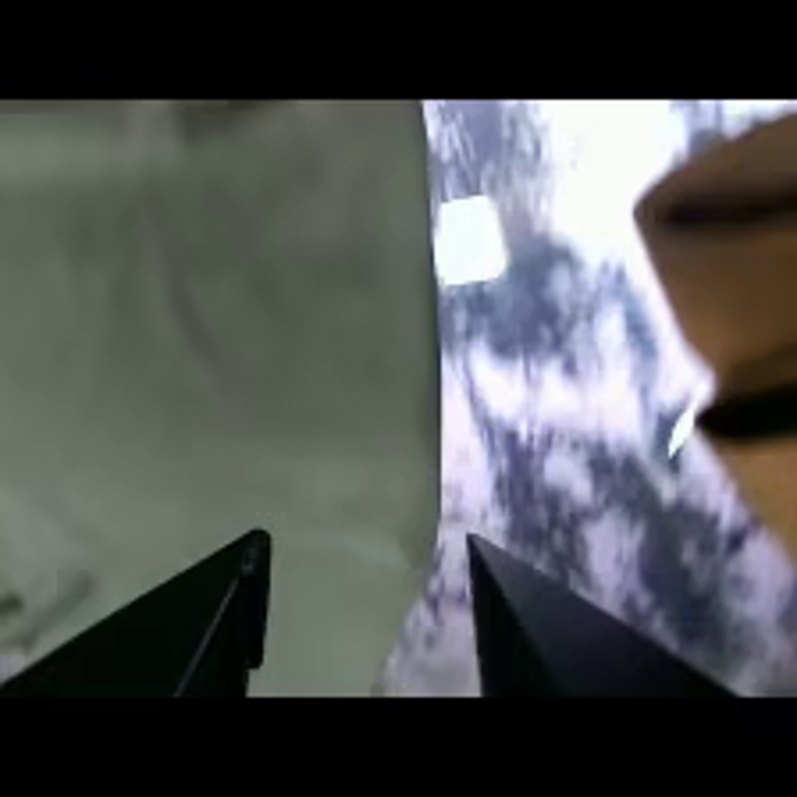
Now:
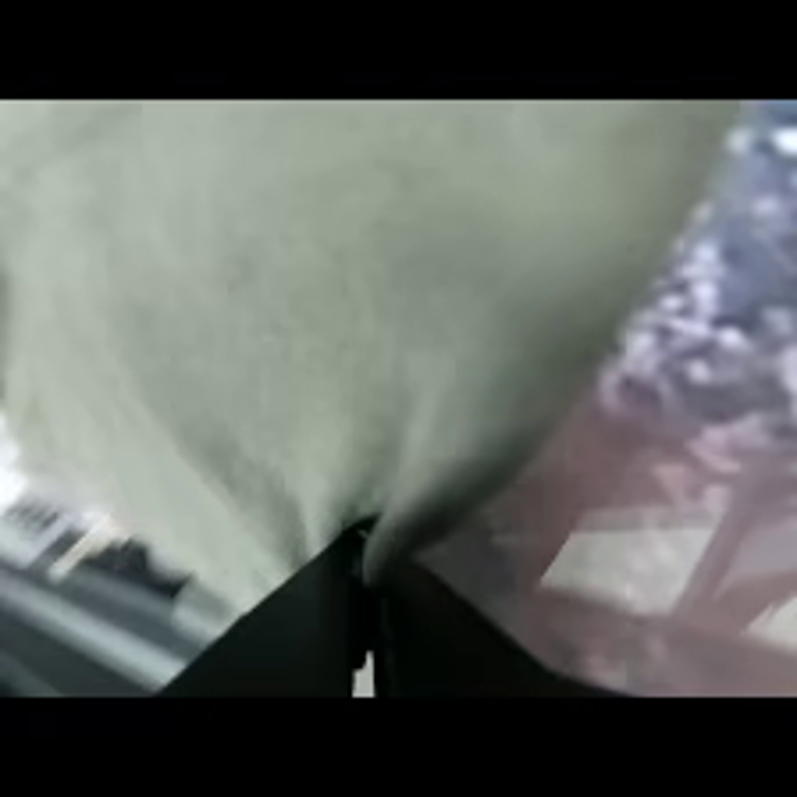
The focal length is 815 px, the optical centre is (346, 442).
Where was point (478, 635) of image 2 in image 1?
on the gripper
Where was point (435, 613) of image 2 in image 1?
on the gripper
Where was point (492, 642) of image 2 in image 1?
on the gripper
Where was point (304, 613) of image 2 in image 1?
on the gripper
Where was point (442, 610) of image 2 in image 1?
on the gripper
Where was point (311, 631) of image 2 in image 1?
on the gripper
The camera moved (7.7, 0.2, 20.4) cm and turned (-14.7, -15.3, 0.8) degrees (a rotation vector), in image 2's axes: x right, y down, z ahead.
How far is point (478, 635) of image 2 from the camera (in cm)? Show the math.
Same point in image 1: it moves with the camera, so can't triangulate
Estimated depth ~ 14.0 cm
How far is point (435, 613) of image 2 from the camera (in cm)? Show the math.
Same point in image 1: it moves with the camera, so can't triangulate
Estimated depth ~ 14.6 cm
